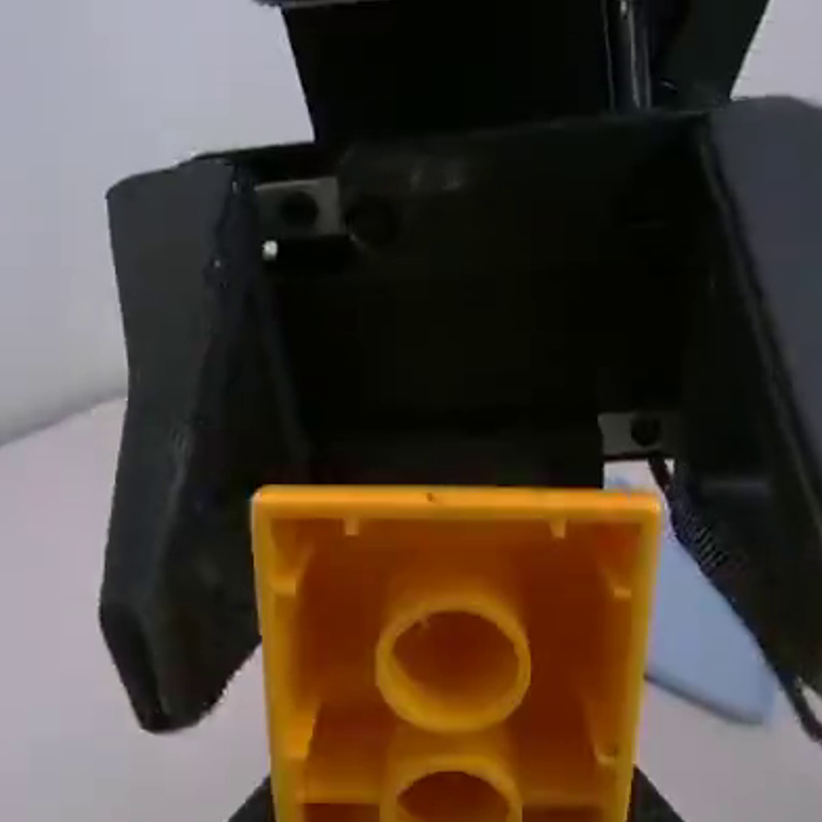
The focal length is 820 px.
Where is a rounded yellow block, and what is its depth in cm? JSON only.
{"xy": [451, 722], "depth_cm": 7.2}
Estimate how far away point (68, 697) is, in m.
0.39
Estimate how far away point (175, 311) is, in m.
0.09
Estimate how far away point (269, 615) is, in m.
0.07
